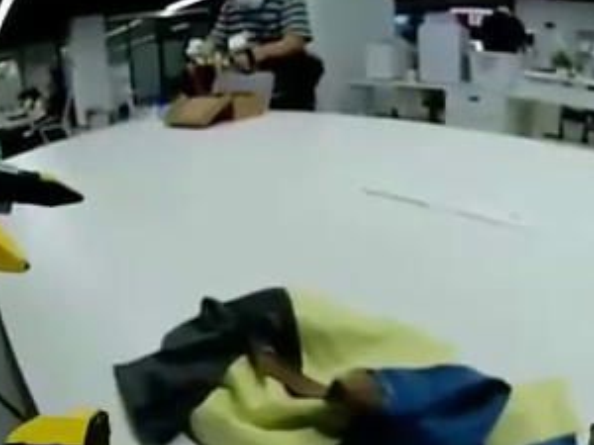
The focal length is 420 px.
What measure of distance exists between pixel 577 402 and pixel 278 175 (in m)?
0.658

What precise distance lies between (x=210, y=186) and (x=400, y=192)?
348 mm

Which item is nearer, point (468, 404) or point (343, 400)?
point (468, 404)

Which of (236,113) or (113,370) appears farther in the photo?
(236,113)

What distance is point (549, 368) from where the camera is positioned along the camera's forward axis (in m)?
0.275

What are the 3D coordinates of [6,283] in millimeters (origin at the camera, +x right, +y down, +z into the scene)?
(-419, 86, 495)

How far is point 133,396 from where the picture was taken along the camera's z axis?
284 mm

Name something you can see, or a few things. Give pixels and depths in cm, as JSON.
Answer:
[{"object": "person", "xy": [254, 38], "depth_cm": 184.8}, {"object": "cardboard box", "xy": [200, 115], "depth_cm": 142.3}]

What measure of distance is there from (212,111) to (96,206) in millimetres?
789

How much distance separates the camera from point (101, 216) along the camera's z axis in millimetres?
686

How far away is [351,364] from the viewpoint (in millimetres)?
306

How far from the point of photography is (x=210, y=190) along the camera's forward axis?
757 millimetres

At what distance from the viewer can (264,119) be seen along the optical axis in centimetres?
144.8

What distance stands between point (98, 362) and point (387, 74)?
2.863 m

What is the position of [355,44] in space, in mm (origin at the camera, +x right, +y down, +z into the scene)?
(451, -1451, 3179)

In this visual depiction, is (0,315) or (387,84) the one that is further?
(387,84)

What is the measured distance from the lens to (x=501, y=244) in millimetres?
483

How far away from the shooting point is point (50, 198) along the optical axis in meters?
0.267
